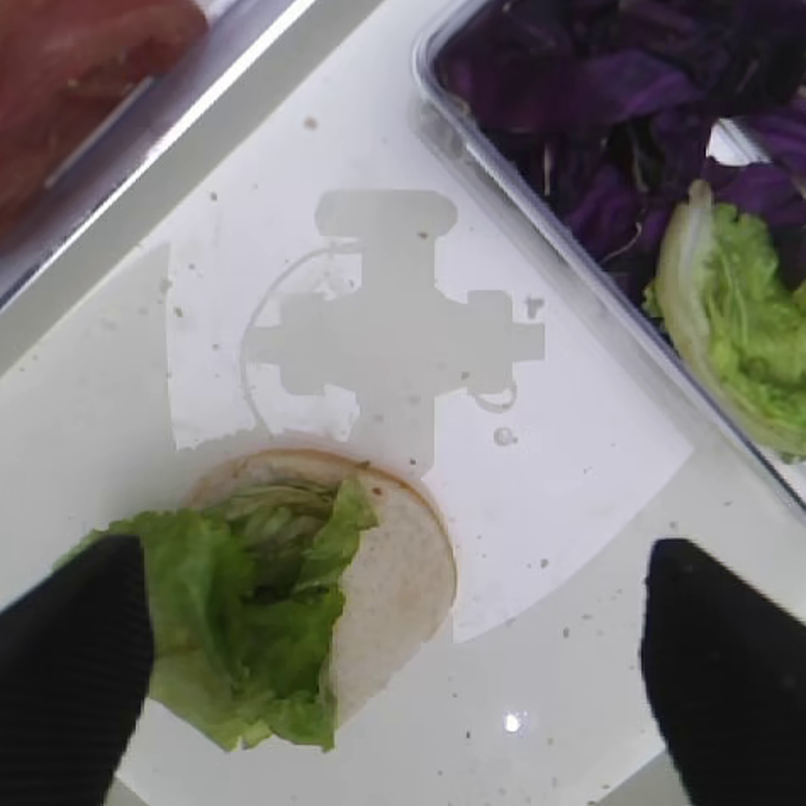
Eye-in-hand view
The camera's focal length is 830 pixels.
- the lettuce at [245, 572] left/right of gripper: Left.
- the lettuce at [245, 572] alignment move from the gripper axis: Left 41 millimetres / down 59 millimetres.
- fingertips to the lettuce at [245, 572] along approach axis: 91 millimetres.
